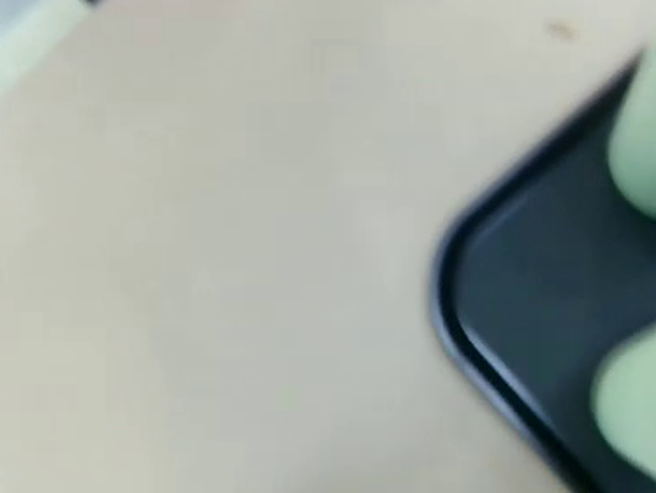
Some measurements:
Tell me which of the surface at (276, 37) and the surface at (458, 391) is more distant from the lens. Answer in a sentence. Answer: The surface at (276, 37) lies farther out.
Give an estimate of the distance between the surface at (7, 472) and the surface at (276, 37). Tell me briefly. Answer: About 32.2 cm, straight-line.
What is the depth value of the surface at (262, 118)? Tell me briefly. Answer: 37.1 cm, roughly.
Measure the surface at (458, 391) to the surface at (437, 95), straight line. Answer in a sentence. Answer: My estimate is 16.4 cm.
